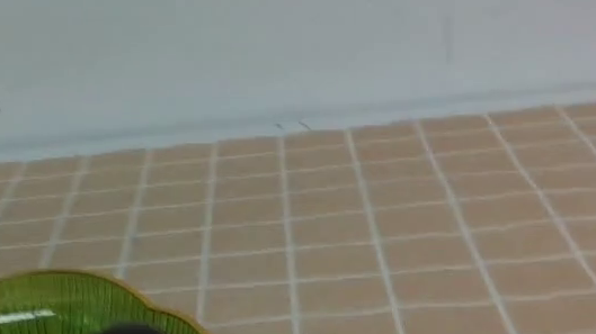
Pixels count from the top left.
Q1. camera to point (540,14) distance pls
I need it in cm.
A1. Depth: 76.4 cm.

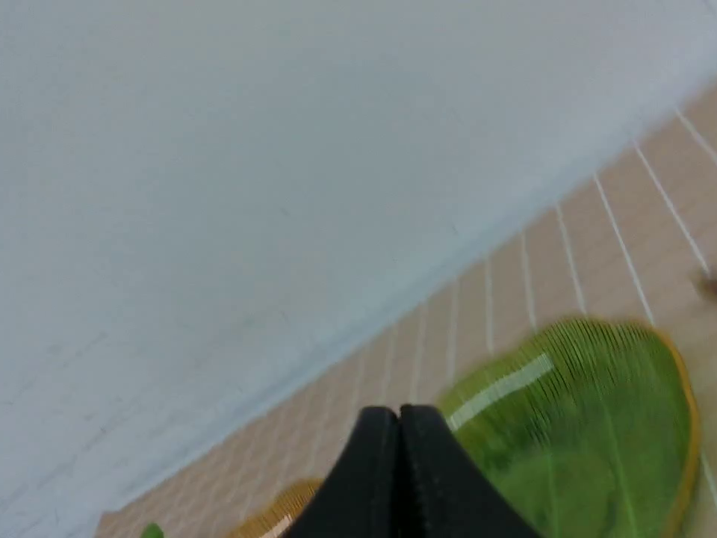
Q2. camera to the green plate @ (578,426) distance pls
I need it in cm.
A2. Depth: 47.2 cm.

